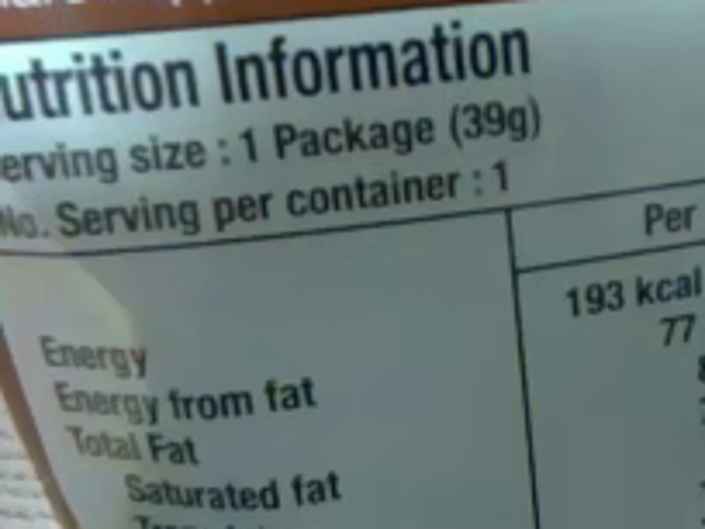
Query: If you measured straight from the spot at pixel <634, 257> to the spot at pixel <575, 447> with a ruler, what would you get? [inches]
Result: 0.5 inches
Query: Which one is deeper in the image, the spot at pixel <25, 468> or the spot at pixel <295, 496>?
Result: The spot at pixel <25, 468>
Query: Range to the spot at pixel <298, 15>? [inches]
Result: 2.1 inches
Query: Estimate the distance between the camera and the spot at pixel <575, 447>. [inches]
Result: 2.5 inches
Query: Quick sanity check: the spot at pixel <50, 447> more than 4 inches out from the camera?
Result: No
